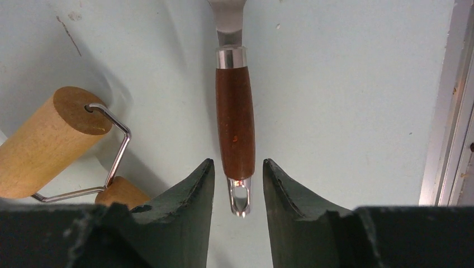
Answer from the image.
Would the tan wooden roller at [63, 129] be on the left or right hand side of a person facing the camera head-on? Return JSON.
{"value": "right"}
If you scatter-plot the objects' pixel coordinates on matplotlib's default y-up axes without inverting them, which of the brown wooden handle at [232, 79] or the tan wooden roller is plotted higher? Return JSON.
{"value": "the tan wooden roller"}
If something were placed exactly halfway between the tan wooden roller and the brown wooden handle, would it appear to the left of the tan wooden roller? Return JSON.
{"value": "no"}
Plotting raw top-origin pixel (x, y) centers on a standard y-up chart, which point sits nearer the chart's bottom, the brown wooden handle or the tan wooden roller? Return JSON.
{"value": "the brown wooden handle"}
